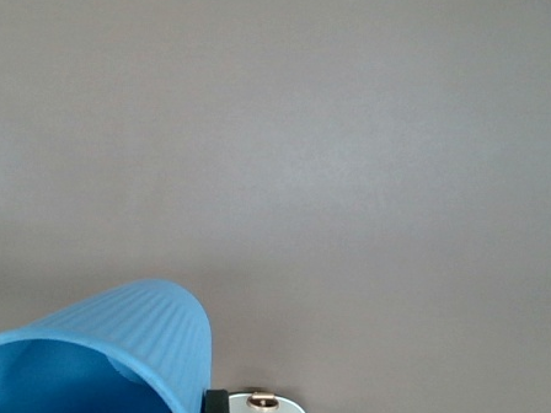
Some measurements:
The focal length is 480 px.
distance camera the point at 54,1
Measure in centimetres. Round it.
60 cm

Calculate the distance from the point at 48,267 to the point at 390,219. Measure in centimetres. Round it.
45 cm

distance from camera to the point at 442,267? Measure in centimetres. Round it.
62 cm

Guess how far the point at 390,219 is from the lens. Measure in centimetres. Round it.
62 cm

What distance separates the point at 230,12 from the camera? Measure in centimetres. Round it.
61 cm

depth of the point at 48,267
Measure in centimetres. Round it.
60 cm

